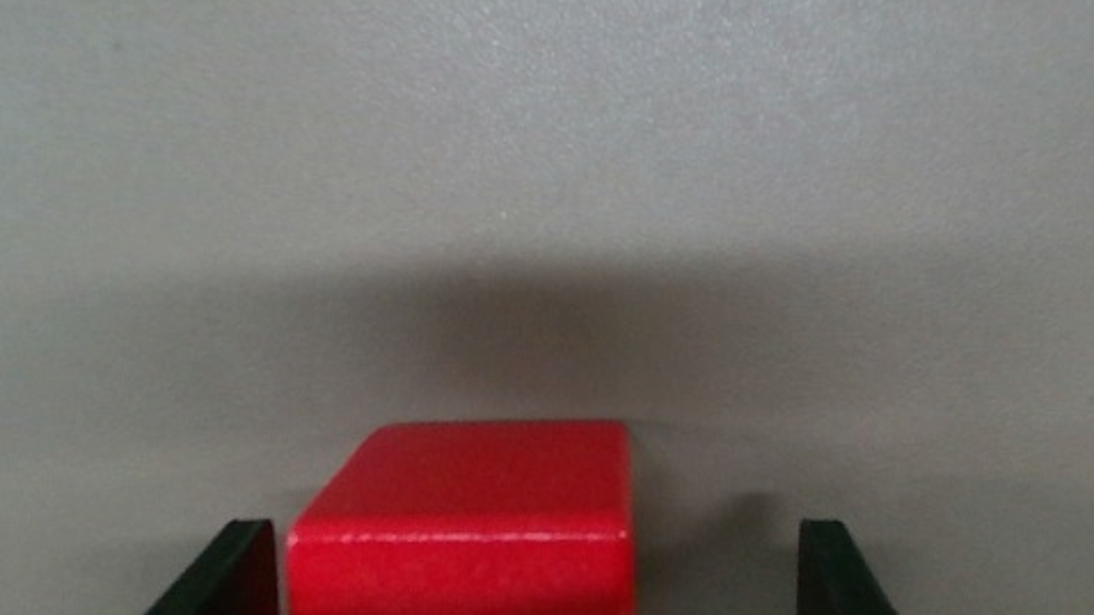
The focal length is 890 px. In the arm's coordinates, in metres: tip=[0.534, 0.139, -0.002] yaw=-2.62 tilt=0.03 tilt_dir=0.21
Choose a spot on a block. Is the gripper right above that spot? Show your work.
Block: pixel (463, 581)
Where the gripper would land: (540, 541)
Error right in the image ≈ -0.005 m
Error up in the image ≈ 0.017 m (measured in the arm's xy plane; from this camera angle, the point appears below the landing spot)
Image right, in the arm's axes = (cos(yaw), sin(yaw)) = (cos(-2.62), sin(-2.62)) = (-0.867, -0.498)
Image up, in the arm's axes = (-sin(yaw), cos(yaw)) = (0.498, -0.867)
Move = error right × image right + error up × image up = -0.005 × (-0.867, -0.498) + 0.017 × (0.498, -0.867) = (0.013, -0.012) m
Goal = tip + move = (0.534, 0.139) + (0.013, -0.012) = (0.547, 0.127) m
Length of the move = √(0.013² + (-0.012)²) = 0.018 m
Lined up (within 0.02 m)? 0.018 < 0.02, so yes
